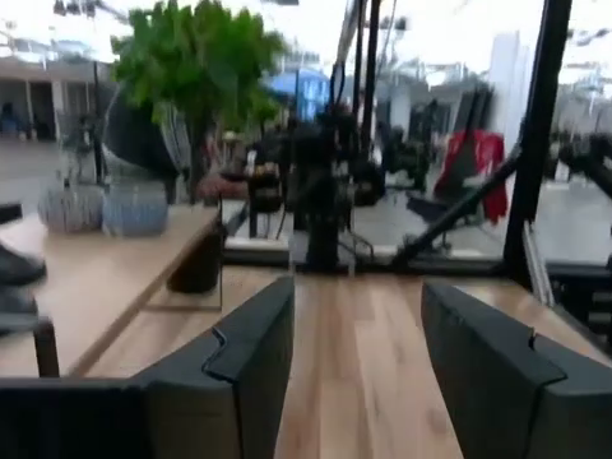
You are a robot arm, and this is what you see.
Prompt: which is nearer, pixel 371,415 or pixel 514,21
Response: pixel 371,415

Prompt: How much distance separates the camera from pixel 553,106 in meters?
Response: 0.654

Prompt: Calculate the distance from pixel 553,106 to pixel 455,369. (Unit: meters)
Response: 0.722

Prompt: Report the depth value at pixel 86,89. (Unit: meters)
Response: 4.574

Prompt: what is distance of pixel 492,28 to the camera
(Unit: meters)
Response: 3.020

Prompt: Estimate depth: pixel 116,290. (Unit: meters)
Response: 0.283

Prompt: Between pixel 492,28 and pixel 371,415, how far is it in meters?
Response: 3.405

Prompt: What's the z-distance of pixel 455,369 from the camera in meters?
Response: 0.083

